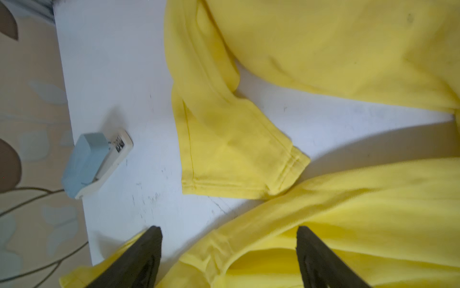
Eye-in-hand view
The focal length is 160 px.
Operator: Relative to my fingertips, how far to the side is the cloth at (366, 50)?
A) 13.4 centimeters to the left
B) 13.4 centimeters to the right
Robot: B) 13.4 centimeters to the right
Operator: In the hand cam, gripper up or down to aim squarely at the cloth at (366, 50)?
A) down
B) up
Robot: B) up
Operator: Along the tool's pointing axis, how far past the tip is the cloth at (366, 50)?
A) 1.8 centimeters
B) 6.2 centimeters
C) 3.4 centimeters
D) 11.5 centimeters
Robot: D) 11.5 centimeters
